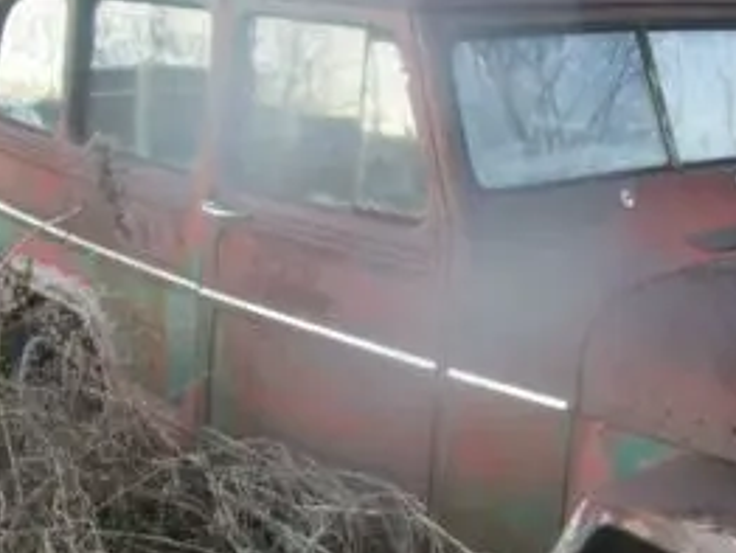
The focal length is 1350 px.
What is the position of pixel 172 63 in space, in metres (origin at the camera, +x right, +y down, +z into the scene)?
(-0.57, -0.63, 3.95)

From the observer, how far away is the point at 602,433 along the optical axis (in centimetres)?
275

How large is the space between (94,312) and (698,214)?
6.03 ft

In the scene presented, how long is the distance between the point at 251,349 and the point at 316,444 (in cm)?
34

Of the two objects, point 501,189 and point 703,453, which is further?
point 501,189

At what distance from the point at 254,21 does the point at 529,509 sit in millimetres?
1553

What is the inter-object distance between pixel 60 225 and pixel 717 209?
82.7 inches

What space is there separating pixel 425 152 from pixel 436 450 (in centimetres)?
68

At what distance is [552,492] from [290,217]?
1.03 meters

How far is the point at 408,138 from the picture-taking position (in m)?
3.18

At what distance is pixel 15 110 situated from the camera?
15.8ft

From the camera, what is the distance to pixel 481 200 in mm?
3050

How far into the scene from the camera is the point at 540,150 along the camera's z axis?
3232 millimetres

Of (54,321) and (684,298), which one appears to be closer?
(684,298)

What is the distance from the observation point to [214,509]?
3.01m

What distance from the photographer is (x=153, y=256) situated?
12.7ft

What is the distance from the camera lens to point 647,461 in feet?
8.71

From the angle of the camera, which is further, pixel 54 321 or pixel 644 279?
pixel 54 321

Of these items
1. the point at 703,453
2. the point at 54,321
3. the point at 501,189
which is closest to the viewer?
the point at 703,453

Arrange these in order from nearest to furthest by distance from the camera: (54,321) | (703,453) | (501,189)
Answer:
(703,453)
(501,189)
(54,321)

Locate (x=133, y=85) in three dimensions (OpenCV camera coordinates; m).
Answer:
(-0.72, -0.59, 4.15)

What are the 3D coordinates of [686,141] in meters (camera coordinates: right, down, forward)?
(0.83, -0.35, 3.50)

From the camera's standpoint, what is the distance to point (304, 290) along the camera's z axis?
336 centimetres
